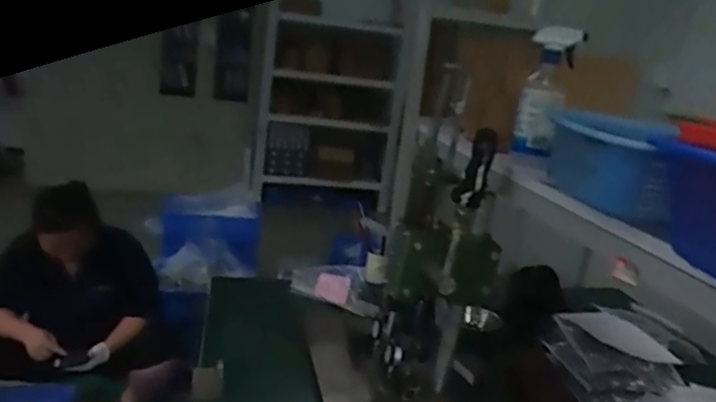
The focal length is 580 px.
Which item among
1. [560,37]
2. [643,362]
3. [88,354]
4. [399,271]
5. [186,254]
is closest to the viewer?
[560,37]

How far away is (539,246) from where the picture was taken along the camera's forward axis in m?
1.42

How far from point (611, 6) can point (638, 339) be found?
2.052 ft

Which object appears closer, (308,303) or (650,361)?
(650,361)

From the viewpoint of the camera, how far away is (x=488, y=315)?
128.5cm

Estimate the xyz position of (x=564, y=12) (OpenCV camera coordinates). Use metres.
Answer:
(0.373, -0.340, 1.049)

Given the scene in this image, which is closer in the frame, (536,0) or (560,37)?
(560,37)

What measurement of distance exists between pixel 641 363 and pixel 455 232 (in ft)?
1.65

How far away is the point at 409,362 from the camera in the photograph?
1.02m

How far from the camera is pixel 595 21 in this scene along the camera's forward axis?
3.480 ft

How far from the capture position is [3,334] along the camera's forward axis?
1339mm

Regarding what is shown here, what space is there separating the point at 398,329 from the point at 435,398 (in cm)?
14.9

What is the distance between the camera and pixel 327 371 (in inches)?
40.57

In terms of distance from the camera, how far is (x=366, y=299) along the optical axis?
1288 mm

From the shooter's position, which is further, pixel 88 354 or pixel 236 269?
pixel 236 269

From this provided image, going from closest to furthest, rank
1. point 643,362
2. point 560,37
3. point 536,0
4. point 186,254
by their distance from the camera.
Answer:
point 560,37
point 643,362
point 536,0
point 186,254

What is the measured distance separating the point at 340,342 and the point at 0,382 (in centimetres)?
94.0

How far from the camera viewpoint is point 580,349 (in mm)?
1127

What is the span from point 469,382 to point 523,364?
0.355ft

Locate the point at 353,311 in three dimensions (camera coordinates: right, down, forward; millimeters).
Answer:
(-10, 242, 1274)

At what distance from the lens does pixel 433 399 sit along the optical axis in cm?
106.1

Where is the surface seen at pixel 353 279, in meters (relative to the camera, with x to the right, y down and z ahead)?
(-0.010, 0.175, 1.299)

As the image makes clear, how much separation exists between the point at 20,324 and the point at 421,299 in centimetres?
96.1
